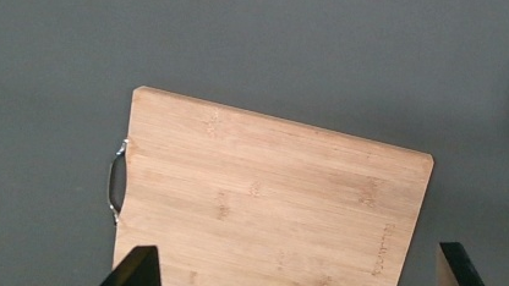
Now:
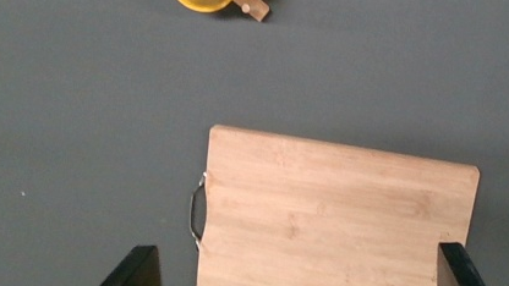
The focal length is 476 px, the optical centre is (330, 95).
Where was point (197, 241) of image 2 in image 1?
[115, 214]
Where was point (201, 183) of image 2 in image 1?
[121, 151]
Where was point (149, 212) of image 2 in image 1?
[62, 178]
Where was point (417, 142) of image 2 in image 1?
[368, 122]
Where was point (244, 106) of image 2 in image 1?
[174, 67]
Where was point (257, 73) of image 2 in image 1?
[191, 30]
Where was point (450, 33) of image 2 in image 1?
[415, 2]
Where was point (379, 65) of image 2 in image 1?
[331, 32]
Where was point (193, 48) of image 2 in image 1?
out of view
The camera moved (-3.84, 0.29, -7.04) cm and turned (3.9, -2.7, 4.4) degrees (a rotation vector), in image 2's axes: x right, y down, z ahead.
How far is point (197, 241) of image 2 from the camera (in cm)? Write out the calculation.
Match in image 1: (115, 214)
Lens distortion: small
Corrected for the turn = (115, 214) rotated by (-3.9, 2.7, -4.4) degrees = (148, 262)
Shift in x = 148 − 197 = -49 px
Pixels from centre = 148 − 330 = -182 px
Depth = (focal length × move right − pixels from centre × move ahead) / shift = (476 × (-3.84) − (-182) × (-7.04)) / (-49) = (-1827.84 − 1281.28) / (-49) = -3109.12 / (-49) = 63.5 cm
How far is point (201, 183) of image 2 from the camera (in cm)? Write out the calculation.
Match in image 1: (121, 151)
Lens distortion: small
Corrected for the turn = (121, 151) rotated by (-3.9, 2.7, -4.4) degrees = (151, 198)
Shift in x = 151 − 201 = -50 px
Pixels from centre = 151 − 330 = -179 px
Depth = (focal length × move right − pixels from centre × move ahead) / shift = (476 × (-3.84) − (-179) × (-7.04)) / (-50) = (-1827.84 − 1260.16) / (-50) = -3088 / (-50) = 61.8 cm
